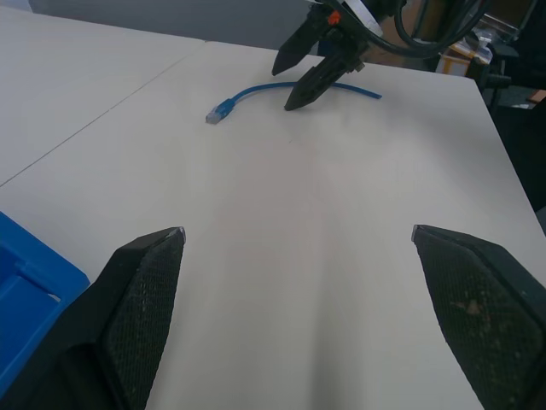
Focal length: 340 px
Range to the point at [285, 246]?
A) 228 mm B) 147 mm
A

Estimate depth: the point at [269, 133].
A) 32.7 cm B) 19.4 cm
A

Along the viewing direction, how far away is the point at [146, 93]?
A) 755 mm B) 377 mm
B

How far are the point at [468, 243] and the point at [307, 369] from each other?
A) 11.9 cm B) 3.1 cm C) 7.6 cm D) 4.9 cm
A

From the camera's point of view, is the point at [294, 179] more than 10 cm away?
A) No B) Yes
B

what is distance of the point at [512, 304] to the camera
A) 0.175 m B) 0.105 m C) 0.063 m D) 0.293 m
C

